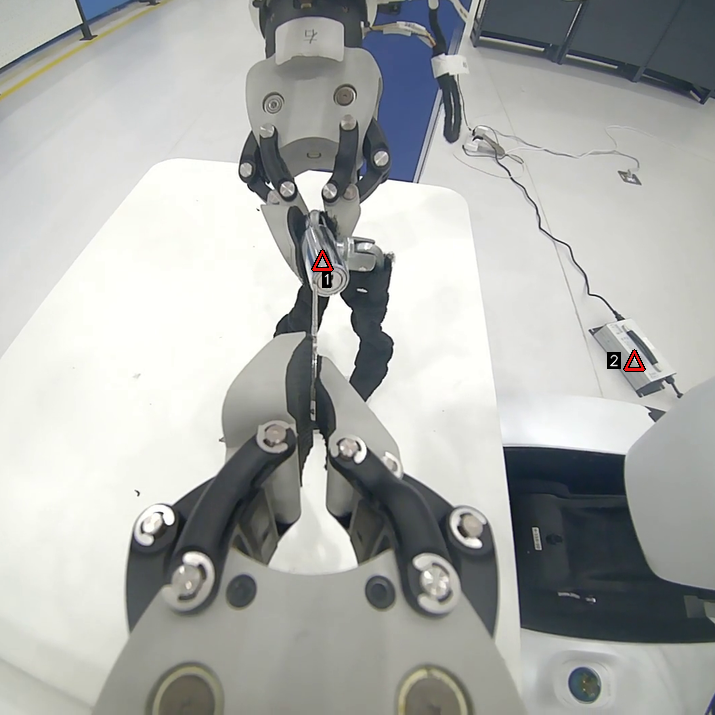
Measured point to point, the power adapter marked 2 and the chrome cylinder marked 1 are 138.2 cm apart.
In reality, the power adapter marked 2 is 14.0 cm wide.
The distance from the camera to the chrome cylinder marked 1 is 15.2 cm.
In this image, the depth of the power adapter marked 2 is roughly 102.5 cm.
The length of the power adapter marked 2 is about 27.2 cm.
